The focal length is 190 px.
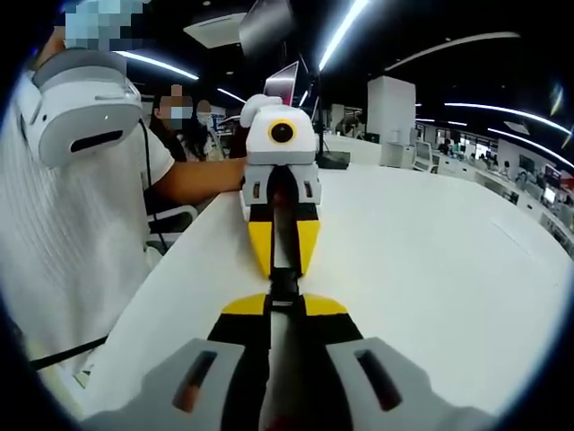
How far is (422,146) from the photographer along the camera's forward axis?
2.35 metres

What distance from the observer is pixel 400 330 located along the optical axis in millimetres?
96

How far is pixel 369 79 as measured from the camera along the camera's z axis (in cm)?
386.1

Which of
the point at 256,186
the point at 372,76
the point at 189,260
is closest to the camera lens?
the point at 189,260

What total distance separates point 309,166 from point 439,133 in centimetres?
584.8

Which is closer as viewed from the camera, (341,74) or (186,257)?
(186,257)

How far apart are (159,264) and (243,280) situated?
3.68 inches

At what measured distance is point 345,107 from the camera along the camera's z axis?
5041mm

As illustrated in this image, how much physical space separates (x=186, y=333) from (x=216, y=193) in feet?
0.94

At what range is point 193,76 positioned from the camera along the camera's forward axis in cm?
354.0

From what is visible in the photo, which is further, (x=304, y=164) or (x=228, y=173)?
(x=228, y=173)

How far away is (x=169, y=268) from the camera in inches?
6.08

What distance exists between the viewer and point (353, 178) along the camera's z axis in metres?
0.44

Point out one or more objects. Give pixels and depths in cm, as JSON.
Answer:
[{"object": "buckle", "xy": [284, 283], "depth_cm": 13.9}]

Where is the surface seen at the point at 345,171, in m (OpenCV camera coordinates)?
(0.167, -0.125, 0.511)

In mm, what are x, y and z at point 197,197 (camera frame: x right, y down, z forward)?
(-179, -37, 356)

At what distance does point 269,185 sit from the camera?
19.8 cm

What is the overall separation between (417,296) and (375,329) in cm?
5.2
